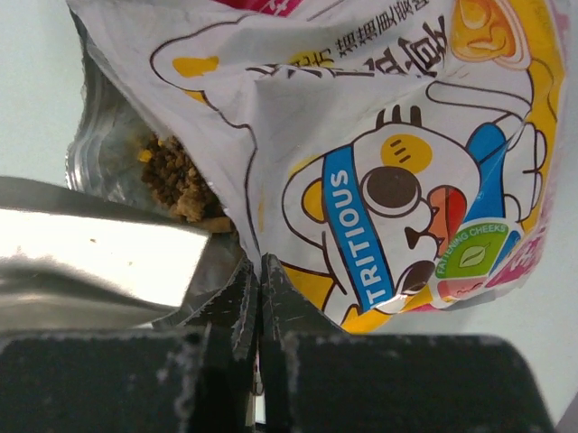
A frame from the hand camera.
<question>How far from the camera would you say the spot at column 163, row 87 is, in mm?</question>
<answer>About 159 millimeters from the camera.</answer>
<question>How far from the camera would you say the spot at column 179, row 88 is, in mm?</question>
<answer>About 160 millimeters from the camera.</answer>
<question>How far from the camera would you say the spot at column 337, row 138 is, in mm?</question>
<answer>About 183 millimeters from the camera.</answer>
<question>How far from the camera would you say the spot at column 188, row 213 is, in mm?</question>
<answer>About 259 millimeters from the camera.</answer>
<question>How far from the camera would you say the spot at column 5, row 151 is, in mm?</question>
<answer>About 288 millimeters from the camera.</answer>
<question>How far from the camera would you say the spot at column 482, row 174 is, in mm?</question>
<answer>About 216 millimeters from the camera.</answer>
